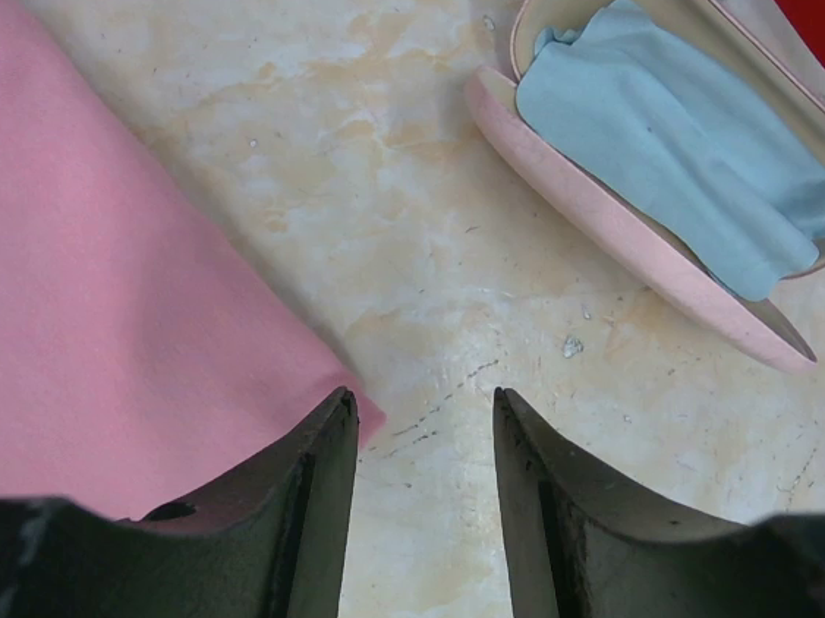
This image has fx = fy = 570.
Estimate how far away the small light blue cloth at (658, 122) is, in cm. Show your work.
Physical span ≈ 13.8 cm
Endpoints: (545, 30), (818, 252)
Span in pixels = √((818 − 545)² + (252 − 30)²) = 352 px
Distance = focal length × physical span ÷ span in pixels = 570 × 13.8 ÷ 352 = 22.3 cm
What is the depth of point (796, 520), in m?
0.034
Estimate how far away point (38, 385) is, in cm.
15.5
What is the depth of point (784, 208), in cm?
22.4
